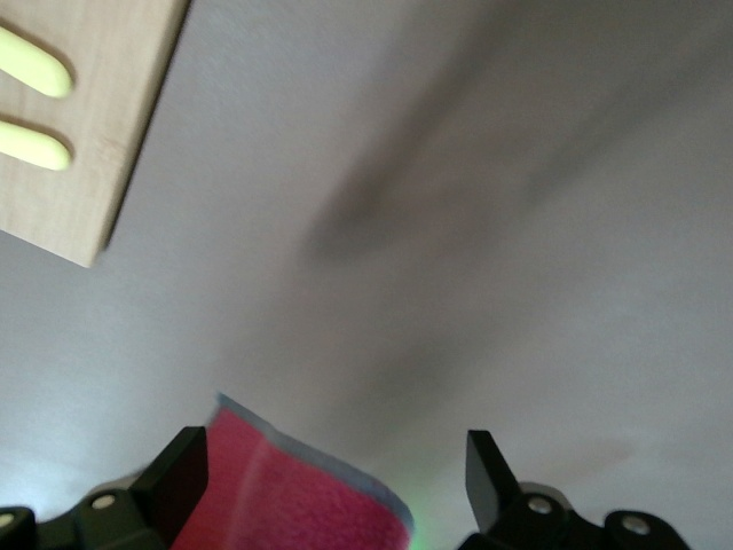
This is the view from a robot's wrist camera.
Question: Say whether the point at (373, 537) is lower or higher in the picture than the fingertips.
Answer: Lower.

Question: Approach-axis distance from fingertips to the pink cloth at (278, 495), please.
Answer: Roughly 1.3cm.

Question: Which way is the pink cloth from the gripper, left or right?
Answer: Left.

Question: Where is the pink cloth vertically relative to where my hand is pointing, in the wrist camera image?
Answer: 3.1cm down.

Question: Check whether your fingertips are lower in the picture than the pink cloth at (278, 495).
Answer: No.

